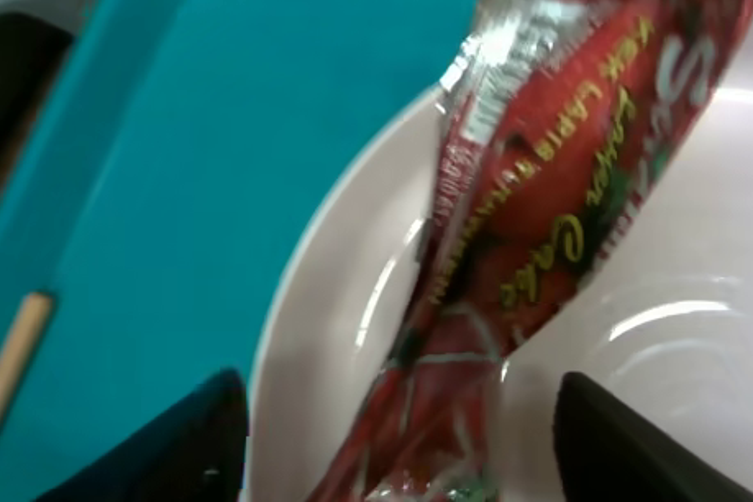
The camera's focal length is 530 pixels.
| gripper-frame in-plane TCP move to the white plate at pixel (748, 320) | Right 7.3 cm; up 0.4 cm |
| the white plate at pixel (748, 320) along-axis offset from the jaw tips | 1.9 cm |
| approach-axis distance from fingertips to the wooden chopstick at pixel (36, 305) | 5.5 cm |
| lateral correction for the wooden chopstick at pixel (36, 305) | Left 10.6 cm |
